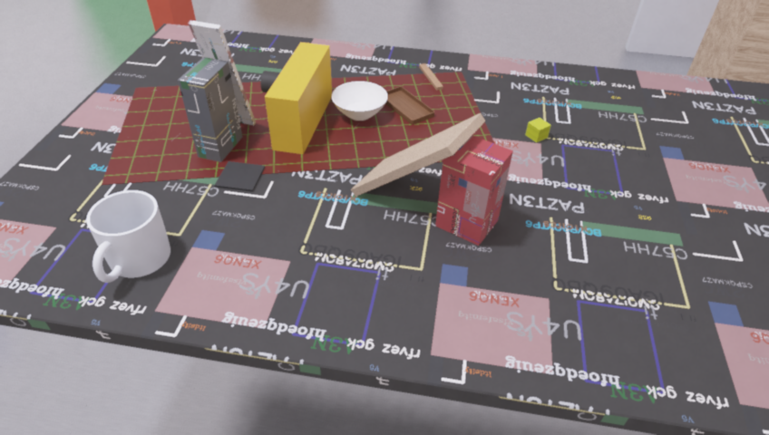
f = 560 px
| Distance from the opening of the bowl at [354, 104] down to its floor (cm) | 3.0 |
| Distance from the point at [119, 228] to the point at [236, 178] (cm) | 18.5 |
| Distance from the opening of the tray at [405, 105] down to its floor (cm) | 0.8 |
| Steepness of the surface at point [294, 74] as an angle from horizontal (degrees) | 0 |
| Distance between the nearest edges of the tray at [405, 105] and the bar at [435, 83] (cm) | 5.8 |
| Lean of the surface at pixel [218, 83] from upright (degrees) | 0 |
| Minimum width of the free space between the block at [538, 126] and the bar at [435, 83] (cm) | 19.7 |
